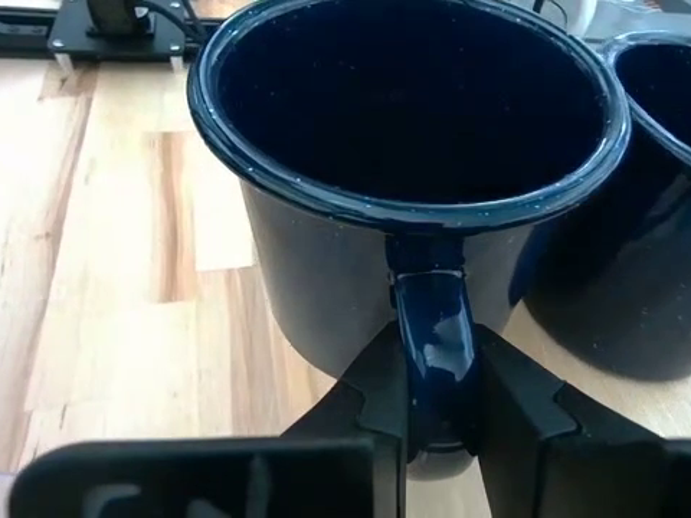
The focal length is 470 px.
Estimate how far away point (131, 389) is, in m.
0.287
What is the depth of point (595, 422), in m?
0.063
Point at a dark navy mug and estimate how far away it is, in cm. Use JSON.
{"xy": [413, 121], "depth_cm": 16.8}
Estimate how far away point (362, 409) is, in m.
0.066
